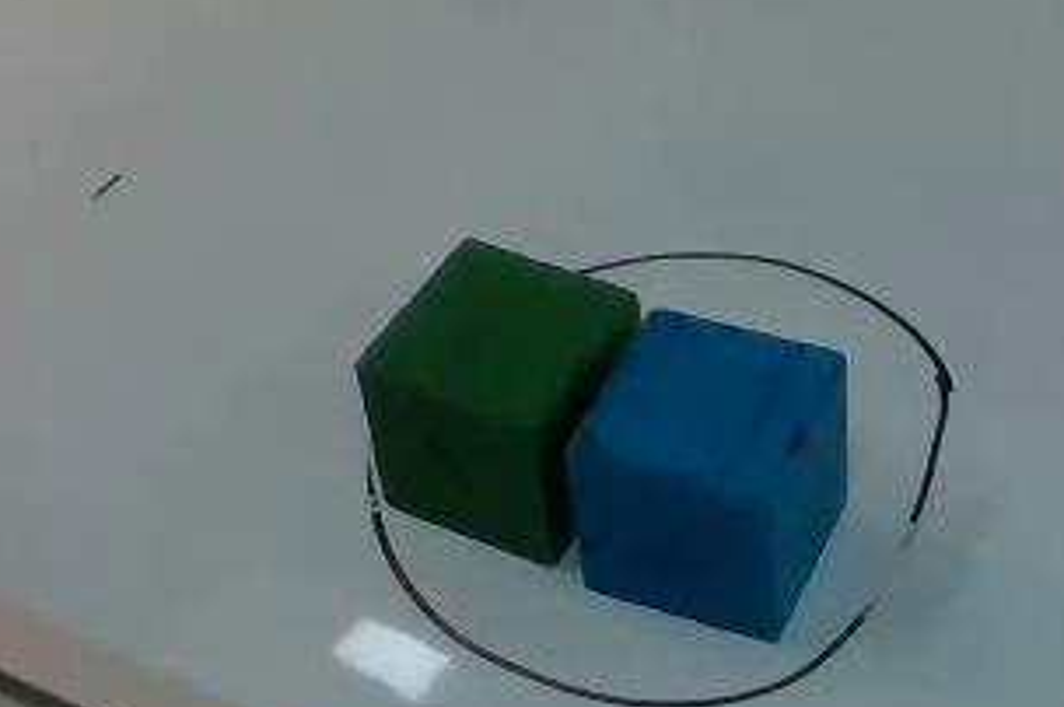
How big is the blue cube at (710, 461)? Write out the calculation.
Physical span ≈ 6.8 cm
Edge pixels: (673, 613), (743, 331)
Span in the image = √((743 − 673)² + (613 − 331)²) = 291 px
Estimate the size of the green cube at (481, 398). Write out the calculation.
Physical span ≈ 6.7 cm
Edge pixels: (441, 523), (526, 260)
Span in the image = √((526 − 441)² + (523 − 260)²) = 276 px
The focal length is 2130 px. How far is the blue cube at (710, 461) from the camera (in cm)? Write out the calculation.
Distance = focal length × physical span / span in the image = 2130 × 6.8 / 291 = 49.8 cm
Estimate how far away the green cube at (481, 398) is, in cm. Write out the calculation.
Distance = focal length × physical span / span in the image = 2130 × 6.7 / 276 = 51.7 cm
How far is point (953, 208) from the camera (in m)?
0.60
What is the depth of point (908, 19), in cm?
66.3
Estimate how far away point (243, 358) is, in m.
0.58
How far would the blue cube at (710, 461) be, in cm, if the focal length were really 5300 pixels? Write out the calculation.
Distance = focal length × physical span / span in the image = 5300 × 6.8 / 291 = 123.8 cm
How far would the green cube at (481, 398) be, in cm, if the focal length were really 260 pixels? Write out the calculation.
Distance = focal length × physical span / span in the image = 260 × 6.7 / 276 = 6.3 cm
